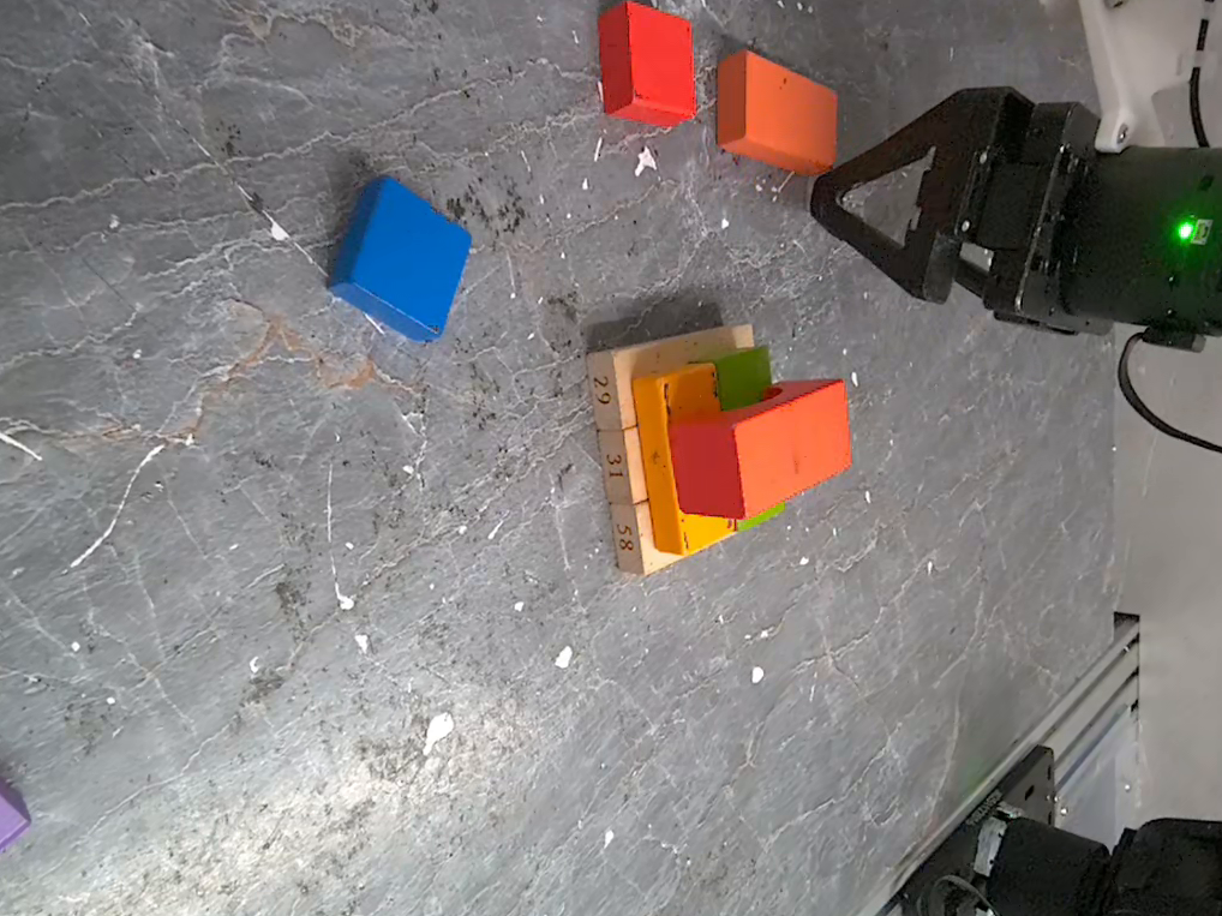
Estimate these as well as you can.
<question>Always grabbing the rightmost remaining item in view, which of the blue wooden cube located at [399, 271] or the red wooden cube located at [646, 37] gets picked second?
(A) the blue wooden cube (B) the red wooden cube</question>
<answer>(A)</answer>
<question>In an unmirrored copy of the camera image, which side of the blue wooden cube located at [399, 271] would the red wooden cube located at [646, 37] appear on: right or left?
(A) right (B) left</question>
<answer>(A)</answer>
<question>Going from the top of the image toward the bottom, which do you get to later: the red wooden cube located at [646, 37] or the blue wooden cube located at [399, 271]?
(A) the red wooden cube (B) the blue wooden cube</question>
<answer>(B)</answer>
